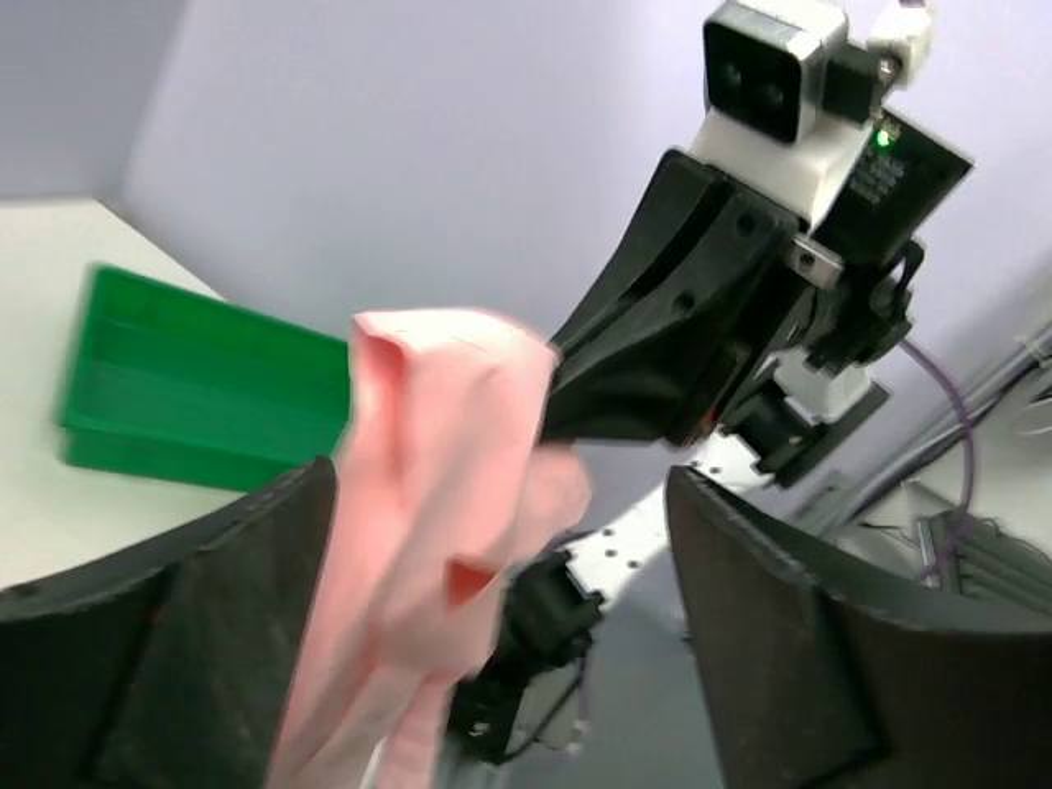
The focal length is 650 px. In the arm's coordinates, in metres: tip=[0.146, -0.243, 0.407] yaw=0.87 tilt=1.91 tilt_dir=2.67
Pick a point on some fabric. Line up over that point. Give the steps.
Fabric: pixel (454, 497)
Spot straight below the gripper: (379, 627)
Gap right in the image ≈ 0.001 m
Gap up in the image ≈ 0.019 m
Image right, in the arm's axes = (cos(yaw), sin(yaw)) = (cos(0.87), sin(0.87)) = (0.645, 0.764)
Image up, in the arm's axes = (-sin(yaw), cos(yaw)) = (-0.764, 0.645)
Move = gap right · image right + gap up · image up = 0.001 · (0.645, 0.764) + 0.019 · (-0.764, 0.645) = (-0.014, 0.013) m
Goal = tip + move = (0.146, -0.243) + (-0.014, 0.013) = (0.132, -0.230) m
Distance to move = √((-0.014)² + 0.013²) = 0.019 m
Lined up already (within 0.02 m)? 0.019 < 0.02, so yes
